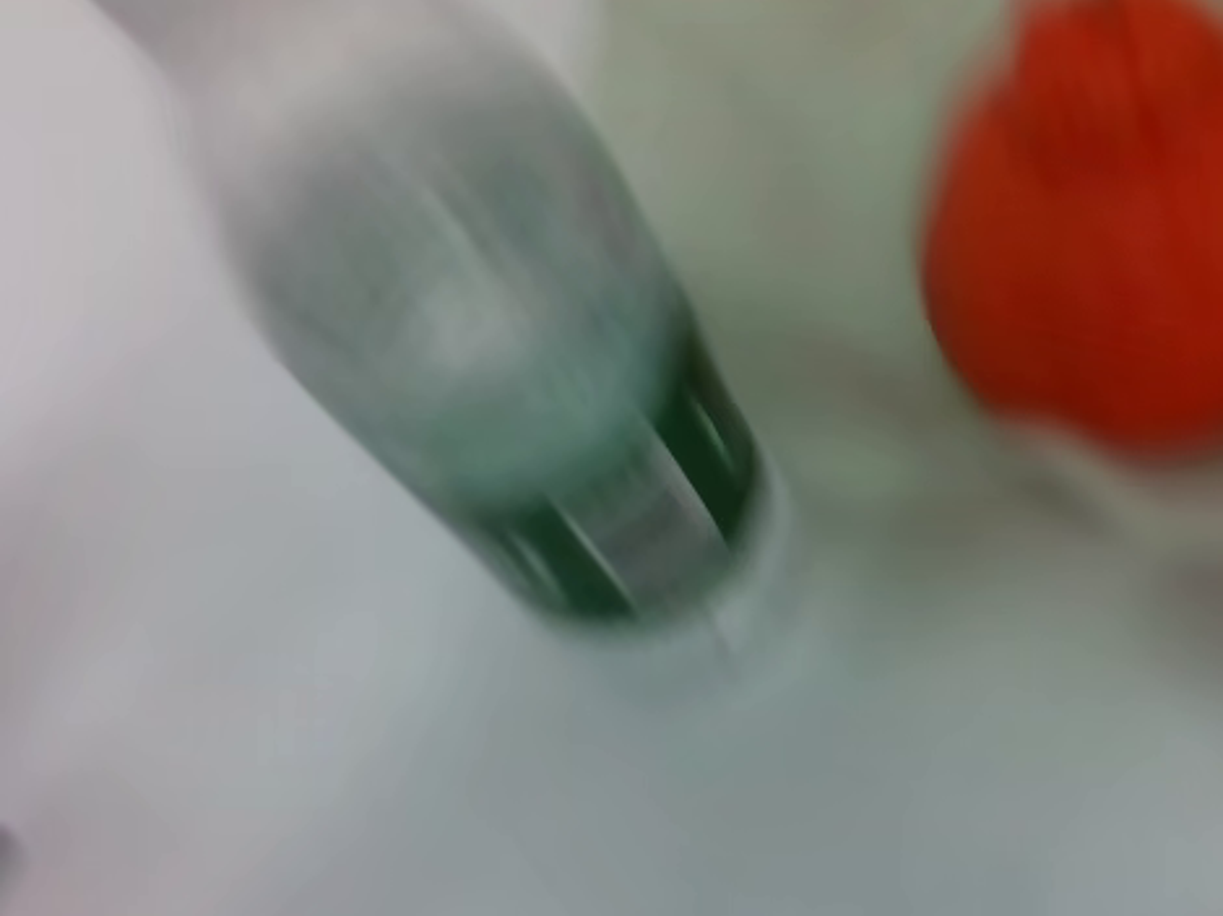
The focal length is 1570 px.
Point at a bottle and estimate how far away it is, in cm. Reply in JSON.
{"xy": [448, 261], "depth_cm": 22.5}
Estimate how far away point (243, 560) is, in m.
0.365
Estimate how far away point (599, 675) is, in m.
0.331
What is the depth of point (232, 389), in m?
0.386
